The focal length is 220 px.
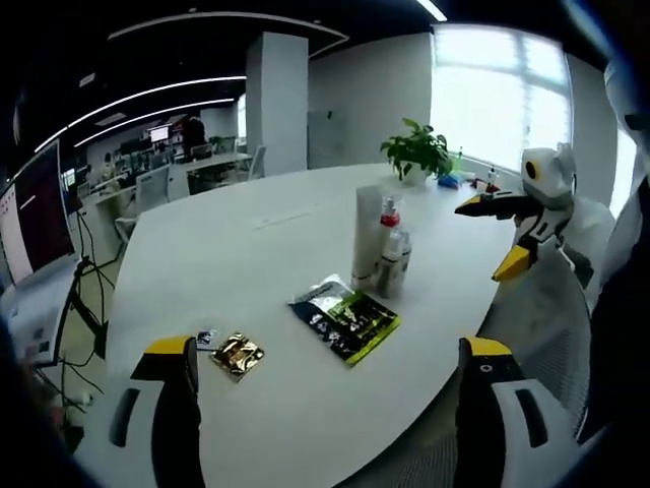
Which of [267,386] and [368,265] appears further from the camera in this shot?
[368,265]

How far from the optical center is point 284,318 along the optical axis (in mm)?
321

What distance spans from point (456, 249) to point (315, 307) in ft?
1.35

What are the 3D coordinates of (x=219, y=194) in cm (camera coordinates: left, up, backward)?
(51.2, 23.4, -89.8)

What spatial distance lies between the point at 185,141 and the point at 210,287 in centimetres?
415.2

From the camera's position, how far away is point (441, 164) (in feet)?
3.11

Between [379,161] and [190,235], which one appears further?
[379,161]

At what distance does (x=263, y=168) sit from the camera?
9.064 ft

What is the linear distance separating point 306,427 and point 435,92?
9.691 feet

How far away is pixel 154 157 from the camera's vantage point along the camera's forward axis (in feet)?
8.13

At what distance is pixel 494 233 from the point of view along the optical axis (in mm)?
608

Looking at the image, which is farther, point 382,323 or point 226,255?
point 226,255

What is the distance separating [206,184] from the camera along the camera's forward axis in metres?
3.11

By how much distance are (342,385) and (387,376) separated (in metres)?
0.06

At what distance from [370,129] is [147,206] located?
2.87 metres

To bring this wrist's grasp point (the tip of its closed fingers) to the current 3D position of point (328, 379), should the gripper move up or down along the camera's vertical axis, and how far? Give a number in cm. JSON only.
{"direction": "down", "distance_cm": 12.0}

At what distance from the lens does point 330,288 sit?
38.2 centimetres

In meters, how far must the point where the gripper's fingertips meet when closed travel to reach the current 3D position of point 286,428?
0.17

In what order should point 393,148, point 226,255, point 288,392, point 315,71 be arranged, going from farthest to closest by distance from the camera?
point 315,71 > point 393,148 > point 226,255 > point 288,392

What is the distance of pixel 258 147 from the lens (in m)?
1.74

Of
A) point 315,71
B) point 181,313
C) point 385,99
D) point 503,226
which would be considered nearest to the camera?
point 181,313

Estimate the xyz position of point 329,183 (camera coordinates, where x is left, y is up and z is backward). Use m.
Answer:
(0.000, 0.299, -1.028)

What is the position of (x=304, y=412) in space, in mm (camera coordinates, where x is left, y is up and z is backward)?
(30, -194, -194)

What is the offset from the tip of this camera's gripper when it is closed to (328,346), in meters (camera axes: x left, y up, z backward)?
(-0.001, -0.090, -0.153)

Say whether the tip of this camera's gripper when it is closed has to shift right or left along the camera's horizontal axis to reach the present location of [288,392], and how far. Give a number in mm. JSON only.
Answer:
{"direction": "left", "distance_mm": 47}

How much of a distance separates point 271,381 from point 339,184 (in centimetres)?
92.5

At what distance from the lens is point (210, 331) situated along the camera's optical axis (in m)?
0.28
